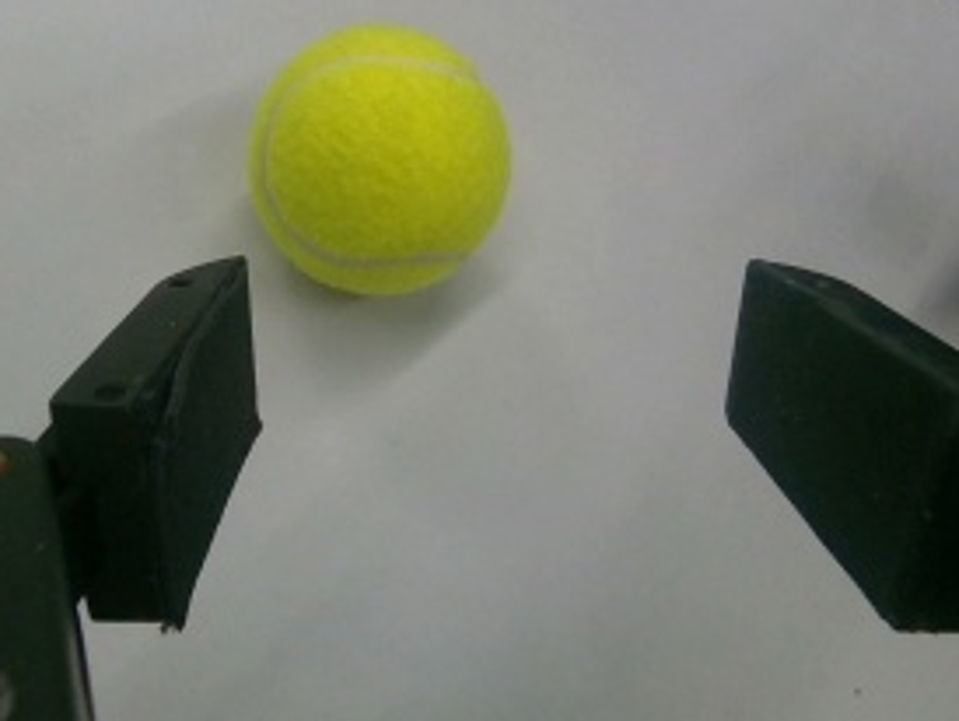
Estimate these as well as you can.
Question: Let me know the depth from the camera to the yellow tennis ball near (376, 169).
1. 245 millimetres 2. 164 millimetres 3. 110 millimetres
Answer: 2.

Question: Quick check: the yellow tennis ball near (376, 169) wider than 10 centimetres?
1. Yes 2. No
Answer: 2.

